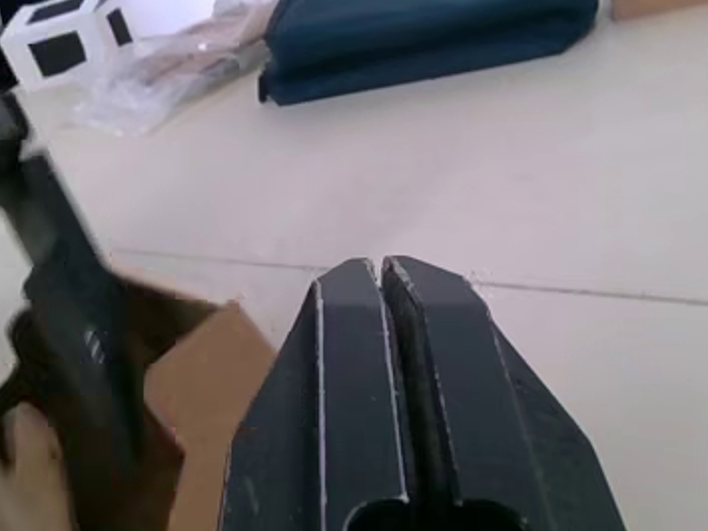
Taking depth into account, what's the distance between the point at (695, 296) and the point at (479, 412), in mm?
253 mm.
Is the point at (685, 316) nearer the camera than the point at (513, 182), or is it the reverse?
The point at (685, 316).
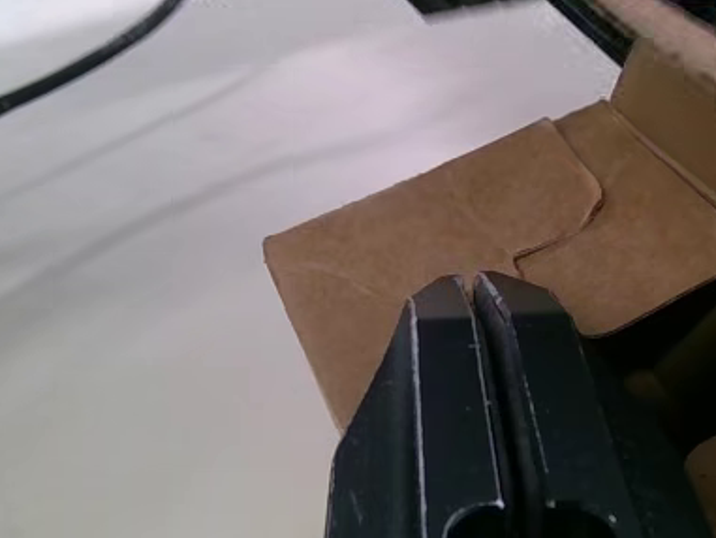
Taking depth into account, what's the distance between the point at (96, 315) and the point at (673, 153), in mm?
156 mm.
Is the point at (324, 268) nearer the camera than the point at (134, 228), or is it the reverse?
The point at (324, 268).
